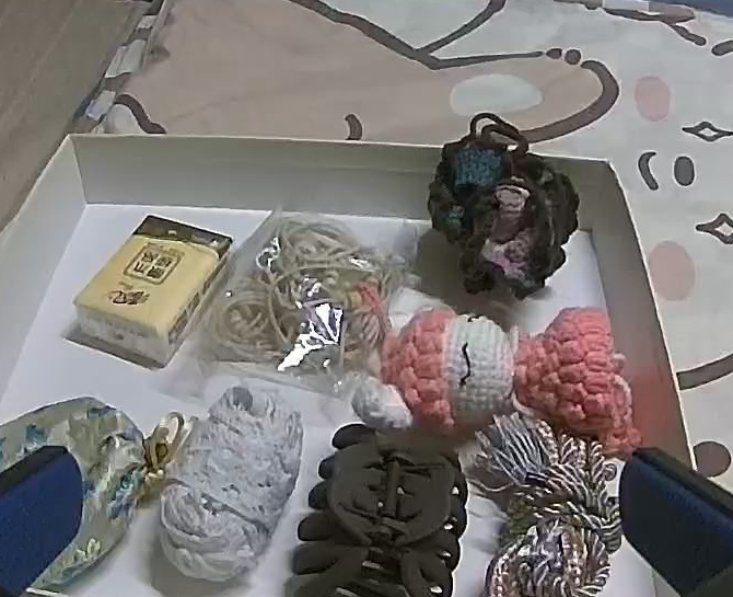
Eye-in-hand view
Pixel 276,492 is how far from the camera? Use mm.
Close to 312 millimeters.
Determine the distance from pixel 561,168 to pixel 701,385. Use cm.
Approximately 14 centimeters.
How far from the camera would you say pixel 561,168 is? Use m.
I'd say 0.45 meters.
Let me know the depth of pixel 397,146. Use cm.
Roughly 45 centimeters from the viewpoint.
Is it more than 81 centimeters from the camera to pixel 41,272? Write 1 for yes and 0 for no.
0
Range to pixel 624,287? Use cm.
Depth: 41 centimeters.
